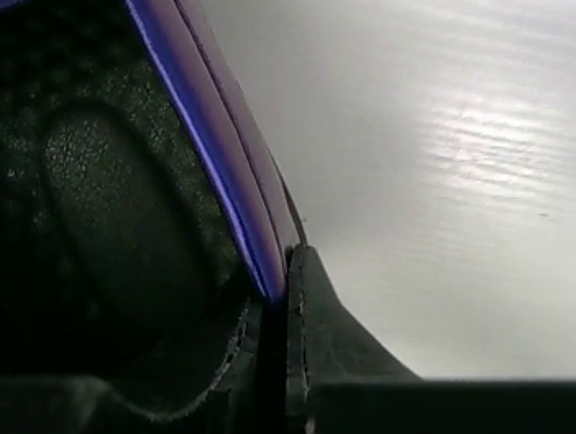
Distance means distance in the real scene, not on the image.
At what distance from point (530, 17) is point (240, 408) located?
18.5cm

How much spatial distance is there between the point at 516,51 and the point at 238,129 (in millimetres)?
136

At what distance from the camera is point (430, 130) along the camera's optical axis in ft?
0.75

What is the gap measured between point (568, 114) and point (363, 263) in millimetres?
93

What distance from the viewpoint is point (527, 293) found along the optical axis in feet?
0.83

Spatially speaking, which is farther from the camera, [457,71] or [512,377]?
[512,377]

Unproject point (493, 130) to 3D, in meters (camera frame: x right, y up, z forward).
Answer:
(0.073, 0.031, 0.227)

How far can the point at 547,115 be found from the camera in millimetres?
223

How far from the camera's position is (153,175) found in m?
0.16

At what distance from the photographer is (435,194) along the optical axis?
0.24 m

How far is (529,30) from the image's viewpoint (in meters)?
0.21

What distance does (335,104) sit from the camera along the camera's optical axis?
0.23 metres

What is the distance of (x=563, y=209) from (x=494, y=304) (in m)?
0.05

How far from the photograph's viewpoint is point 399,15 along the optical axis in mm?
212

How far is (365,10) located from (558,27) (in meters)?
0.07

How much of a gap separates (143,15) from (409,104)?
0.461ft

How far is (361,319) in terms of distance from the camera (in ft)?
0.86

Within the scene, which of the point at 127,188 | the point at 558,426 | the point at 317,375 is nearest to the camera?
the point at 558,426

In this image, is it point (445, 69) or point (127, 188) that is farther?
point (445, 69)

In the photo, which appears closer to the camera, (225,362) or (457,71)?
(225,362)

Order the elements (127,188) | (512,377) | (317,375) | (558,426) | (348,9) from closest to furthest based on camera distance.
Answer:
(558,426) < (317,375) < (127,188) < (348,9) < (512,377)

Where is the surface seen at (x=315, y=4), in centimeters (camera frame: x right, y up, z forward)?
(0.9, 7.1, 21.3)

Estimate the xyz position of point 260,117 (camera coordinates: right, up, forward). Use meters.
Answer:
(-0.010, 0.036, 0.231)
